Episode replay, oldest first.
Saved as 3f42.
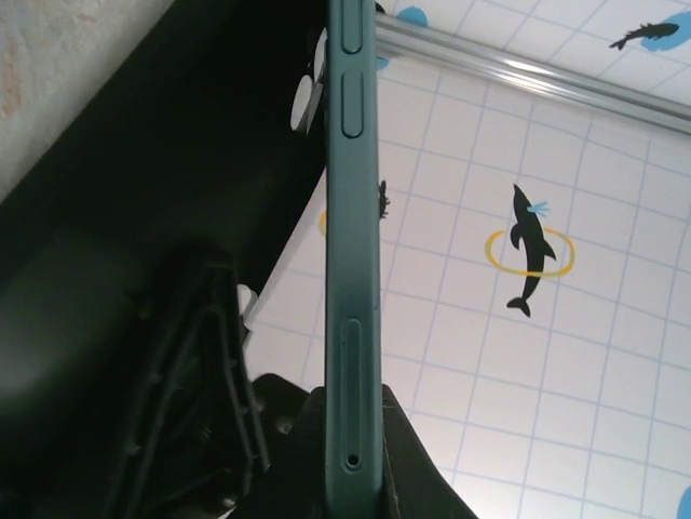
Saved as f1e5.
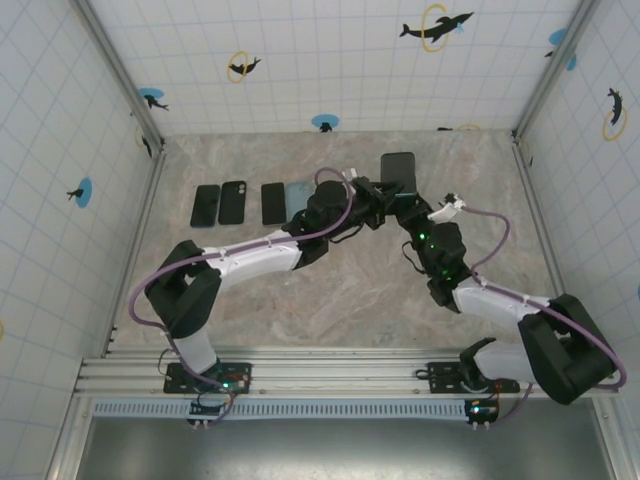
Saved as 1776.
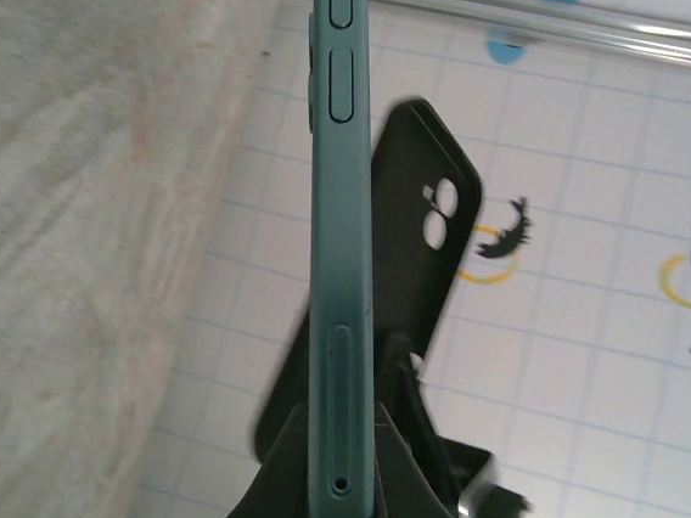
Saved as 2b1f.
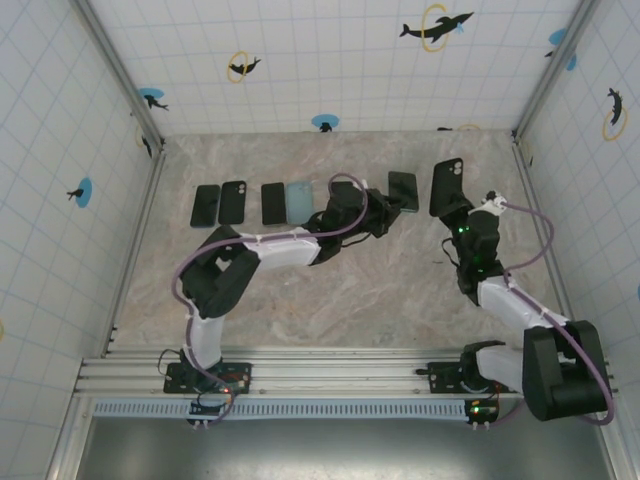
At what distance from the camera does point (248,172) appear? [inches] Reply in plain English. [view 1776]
The camera sees point (248,172) at a depth of 22.8 in.
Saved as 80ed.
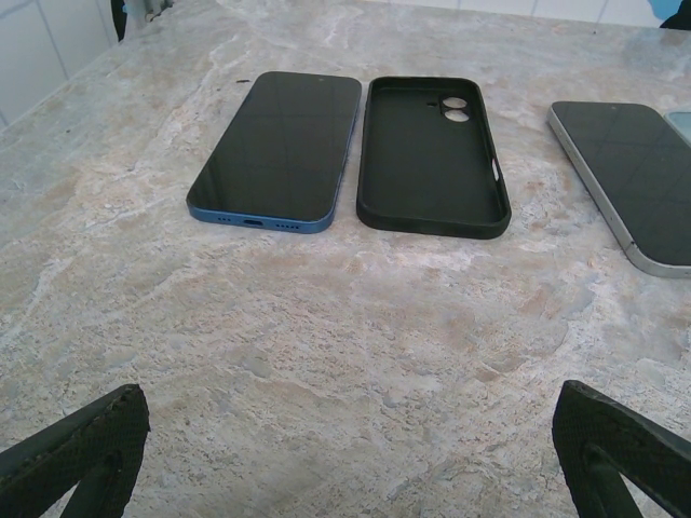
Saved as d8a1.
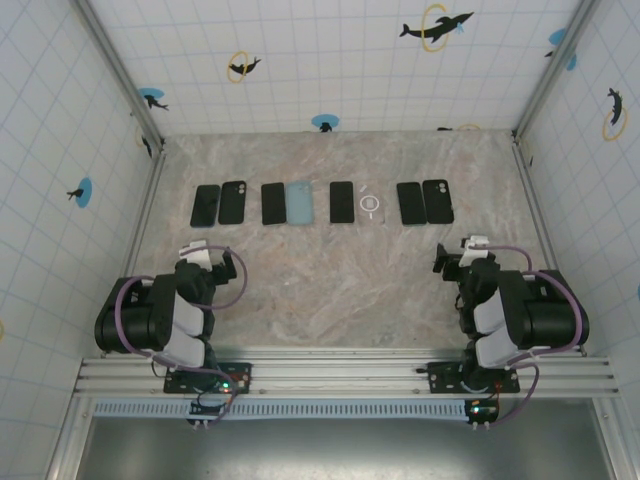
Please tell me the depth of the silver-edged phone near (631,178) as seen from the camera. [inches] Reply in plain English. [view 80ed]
The depth of the silver-edged phone near (631,178) is 8.8 in.
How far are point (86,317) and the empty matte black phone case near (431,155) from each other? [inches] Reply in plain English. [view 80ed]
A string stretched from point (86,317) to the empty matte black phone case near (431,155) would measure 7.3 in.
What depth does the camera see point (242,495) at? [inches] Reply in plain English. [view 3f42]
From the look of it, point (242,495) is 4.7 in from the camera.
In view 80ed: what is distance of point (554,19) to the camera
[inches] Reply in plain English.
The range from the camera to point (554,19) is 17.1 in.
